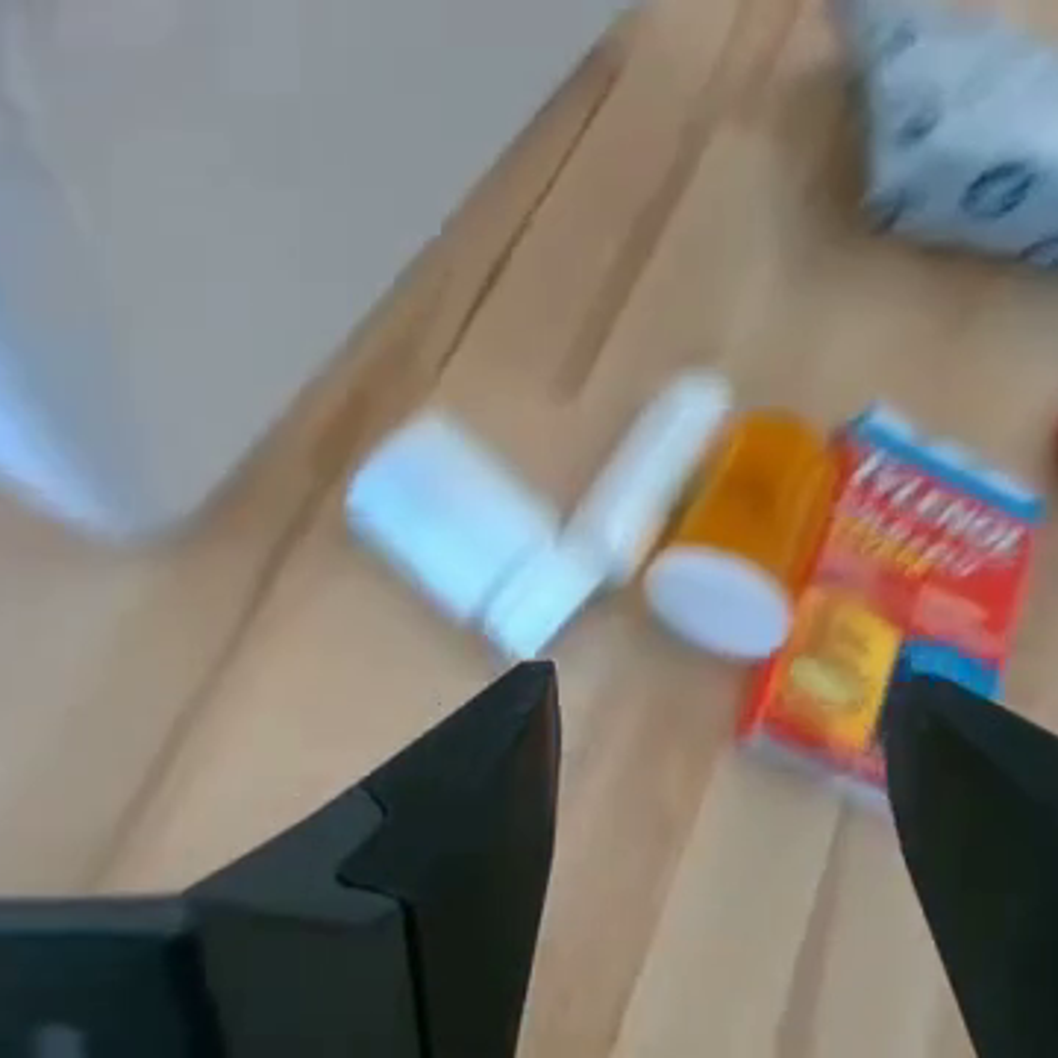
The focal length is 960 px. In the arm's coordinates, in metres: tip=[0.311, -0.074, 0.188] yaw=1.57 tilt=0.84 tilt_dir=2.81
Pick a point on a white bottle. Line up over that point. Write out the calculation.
White bottle: at (436, 515)
Spot straight below the gripper: (450, 871)
Gap right in the picture ≈ -0.017 m
Gap up in the picture ≈ 0.096 m
Picture right, in the arm's axes = (cos(yaw), sin(yaw)) = (cos(1.57), sin(1.57)) = (0.001, 1.000)
Picture up, in the arm's axes = (-sin(yaw), cos(yaw)) = (-1.000, 0.001)
Move = gap right × picture right + gap up × picture up = -0.017 × (0.001, 1.000) + 0.096 × (-1.000, 0.001) = (-0.096, -0.017) m
Goal = tip + move = (0.311, -0.074) + (-0.096, -0.017) = (0.215, -0.091) m
Distance to move = √((-0.096)² + (-0.017)²) = 0.097 m
Lined up to begin with (within 0.02 m)? 0.097 ≥ 0.02, so no
